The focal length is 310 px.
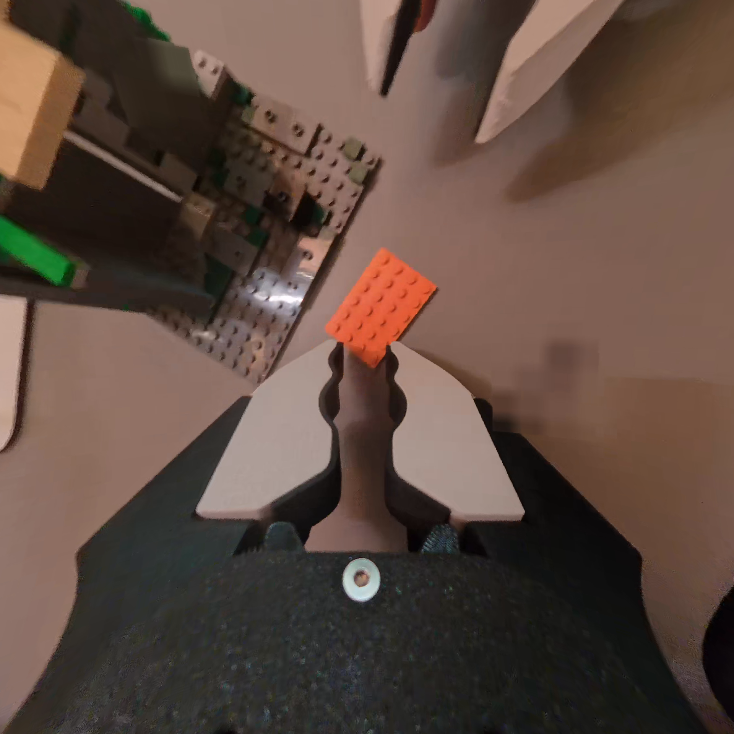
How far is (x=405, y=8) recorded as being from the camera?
0.089m

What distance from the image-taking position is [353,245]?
150mm

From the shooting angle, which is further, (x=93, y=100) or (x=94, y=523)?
(x=94, y=523)

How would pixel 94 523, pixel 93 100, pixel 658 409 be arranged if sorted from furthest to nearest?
pixel 94 523
pixel 658 409
pixel 93 100

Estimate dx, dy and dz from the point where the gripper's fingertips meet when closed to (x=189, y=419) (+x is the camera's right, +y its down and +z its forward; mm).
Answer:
(-99, 39, 30)

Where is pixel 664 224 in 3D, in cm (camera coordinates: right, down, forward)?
(12.1, -5.8, 12.5)

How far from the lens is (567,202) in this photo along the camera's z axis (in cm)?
13.2

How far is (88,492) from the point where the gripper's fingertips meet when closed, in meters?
0.196

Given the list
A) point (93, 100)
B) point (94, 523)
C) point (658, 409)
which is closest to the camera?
point (93, 100)

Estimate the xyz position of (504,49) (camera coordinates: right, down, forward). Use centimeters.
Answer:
(5.9, -13.7, 13.3)

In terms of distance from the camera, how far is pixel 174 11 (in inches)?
6.31

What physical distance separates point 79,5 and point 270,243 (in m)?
0.087

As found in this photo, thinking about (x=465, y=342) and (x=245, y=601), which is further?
(x=465, y=342)

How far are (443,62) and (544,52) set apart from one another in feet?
0.250

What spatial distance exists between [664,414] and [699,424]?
1.3 centimetres

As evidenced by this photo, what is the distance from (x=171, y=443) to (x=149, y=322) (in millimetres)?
70

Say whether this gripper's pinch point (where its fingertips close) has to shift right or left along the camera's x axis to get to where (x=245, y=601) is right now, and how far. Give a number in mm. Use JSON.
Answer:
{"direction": "left", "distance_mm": 17}

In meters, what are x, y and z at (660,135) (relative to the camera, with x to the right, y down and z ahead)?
(0.118, -0.093, 0.124)

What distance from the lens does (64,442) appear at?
0.191 metres

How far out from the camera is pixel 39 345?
0.190 meters

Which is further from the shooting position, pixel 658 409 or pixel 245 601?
pixel 658 409

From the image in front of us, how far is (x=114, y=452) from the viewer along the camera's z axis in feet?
0.604

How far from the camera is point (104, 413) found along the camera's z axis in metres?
0.184

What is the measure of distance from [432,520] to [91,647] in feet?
0.193

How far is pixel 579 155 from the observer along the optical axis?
13.0 centimetres

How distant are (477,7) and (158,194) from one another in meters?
0.164

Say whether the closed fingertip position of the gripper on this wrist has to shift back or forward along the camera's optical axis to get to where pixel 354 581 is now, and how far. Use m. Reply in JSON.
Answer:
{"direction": "back", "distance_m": 0.093}
